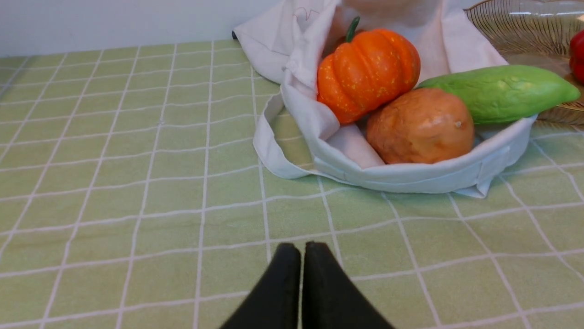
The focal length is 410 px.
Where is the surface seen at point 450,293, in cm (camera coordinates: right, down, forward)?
(9.5, 7.8, 24.9)

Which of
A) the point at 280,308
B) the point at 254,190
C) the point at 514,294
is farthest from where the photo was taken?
the point at 254,190

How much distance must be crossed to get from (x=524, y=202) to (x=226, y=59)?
0.36m

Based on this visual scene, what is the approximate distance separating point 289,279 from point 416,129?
0.21 metres

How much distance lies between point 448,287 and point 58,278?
252 mm

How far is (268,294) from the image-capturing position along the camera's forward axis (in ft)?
0.28

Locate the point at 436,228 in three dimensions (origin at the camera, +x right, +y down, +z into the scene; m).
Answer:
(0.100, 0.044, 0.287)

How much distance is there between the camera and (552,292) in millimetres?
244

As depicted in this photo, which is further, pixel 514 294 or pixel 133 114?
pixel 133 114

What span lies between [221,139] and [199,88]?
10.3 cm

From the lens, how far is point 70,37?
0.53 m

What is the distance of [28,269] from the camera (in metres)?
0.28

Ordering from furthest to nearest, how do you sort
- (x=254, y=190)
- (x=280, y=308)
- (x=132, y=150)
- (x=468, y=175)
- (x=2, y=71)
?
(x=2, y=71) > (x=132, y=150) > (x=254, y=190) > (x=468, y=175) > (x=280, y=308)

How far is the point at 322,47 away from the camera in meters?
0.32

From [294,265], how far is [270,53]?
0.38 meters

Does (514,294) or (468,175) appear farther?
(468,175)

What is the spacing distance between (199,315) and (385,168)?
0.15 metres

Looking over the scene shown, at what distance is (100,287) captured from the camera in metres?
0.27

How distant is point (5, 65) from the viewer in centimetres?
52.2

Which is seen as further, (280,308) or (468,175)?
(468,175)

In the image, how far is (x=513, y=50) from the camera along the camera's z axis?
48.2 centimetres

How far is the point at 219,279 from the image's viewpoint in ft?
0.89

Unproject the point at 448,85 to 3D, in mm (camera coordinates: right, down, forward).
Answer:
(120, -60, 319)
